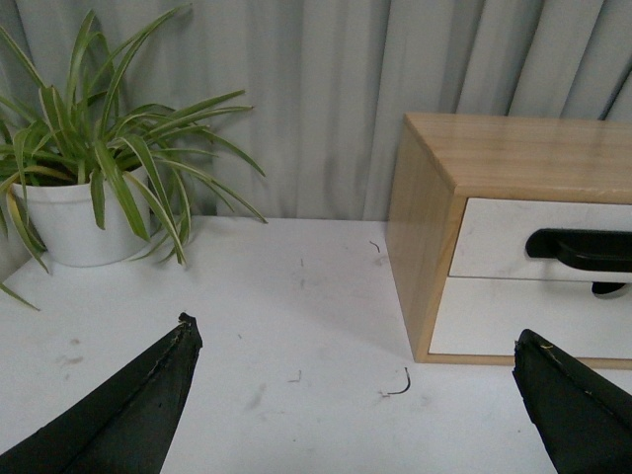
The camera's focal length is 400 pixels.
the drawer at (497, 226) along-axis offset from the jaw tips	22 centimeters.
fingertip distance (the black handle at (597, 251))	32 centimeters.
the drawer at (497, 226) left/right of gripper	Right.
